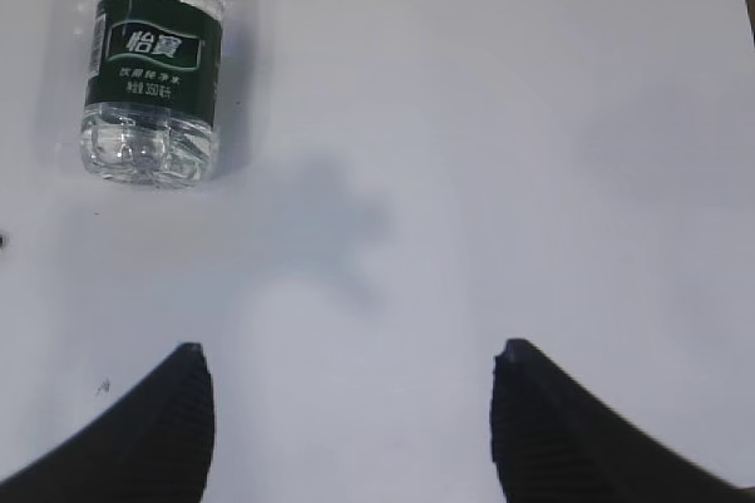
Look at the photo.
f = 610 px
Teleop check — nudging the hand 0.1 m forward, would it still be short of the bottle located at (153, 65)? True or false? True.
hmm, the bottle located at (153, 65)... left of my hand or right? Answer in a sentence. Relative to my fingers, the bottle located at (153, 65) is on my left.
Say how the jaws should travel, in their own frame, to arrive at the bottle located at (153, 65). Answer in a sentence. The fingertips will meet the bottle located at (153, 65) after a gripper-frame move of 0.088 m left, 0.024 m up and 0.197 m forward.
